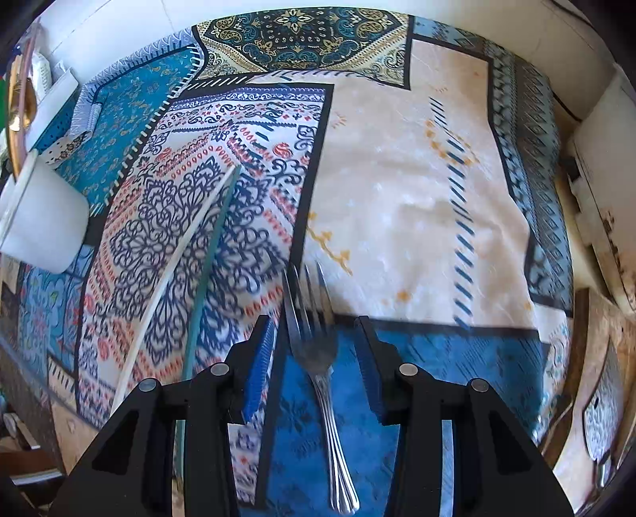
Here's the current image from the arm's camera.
Quick one: pixel <465, 107> nearer the lens than the steel fork located at <314, 350>? Answer yes or no.
no
From where this photo was taken, how far away is the white chopstick located at <159, 286>?
~5.4 inches
checking depth order, pixel <508, 167> or pixel <458, 366> nearer the camera?
pixel <458, 366>
